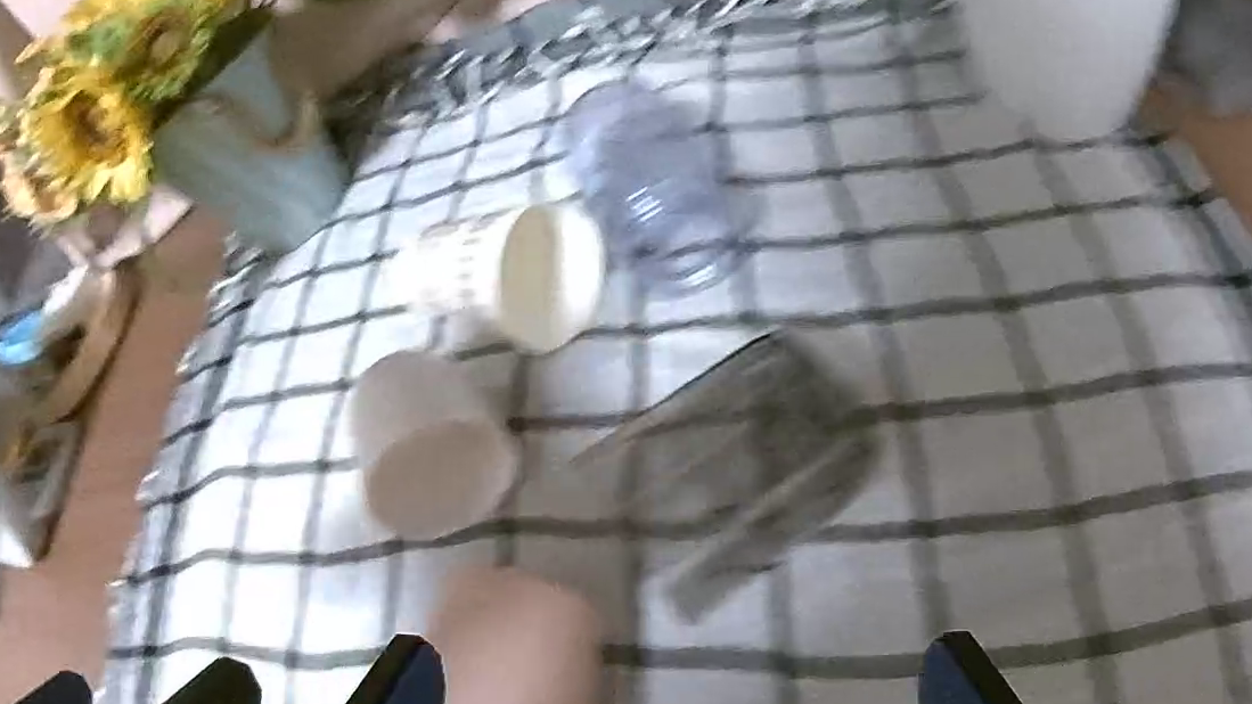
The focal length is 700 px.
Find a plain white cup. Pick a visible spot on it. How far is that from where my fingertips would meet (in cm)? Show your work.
Where the fingertips would meet: at (684, 646), depth ≈ 12.9 cm
Plain white cup: at (439, 459), depth ≈ 27.7 cm
Forward = object depth - fingertip depth = 27.7 - 12.9 = 14.8 cm
Right of the fingertips ≈ -10.0 cm
Down from the fingertips ≈ -3.4 cm
Distance = √(forward² + right² + down²) = √(14.8² + (-10.0)² + (-3.4)²) = 18.2 cm
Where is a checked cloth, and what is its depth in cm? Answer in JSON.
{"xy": [1128, 475], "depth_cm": 24.1}
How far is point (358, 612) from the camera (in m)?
0.30
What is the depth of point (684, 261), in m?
0.33
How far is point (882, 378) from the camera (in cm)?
29.2
